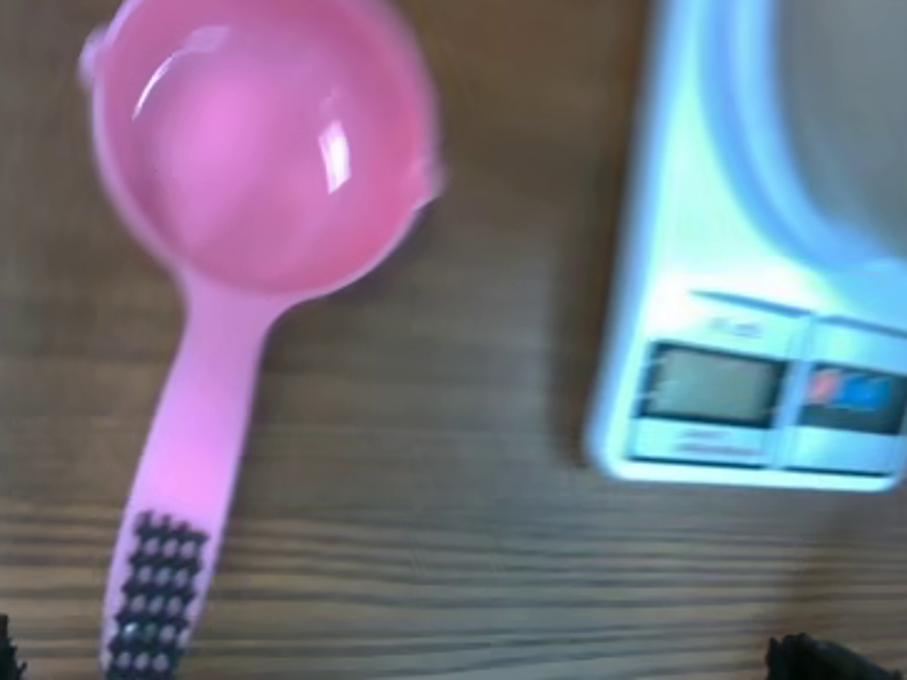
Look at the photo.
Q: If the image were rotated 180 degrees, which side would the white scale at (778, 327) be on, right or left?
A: left
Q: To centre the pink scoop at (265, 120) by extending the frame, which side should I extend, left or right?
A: left
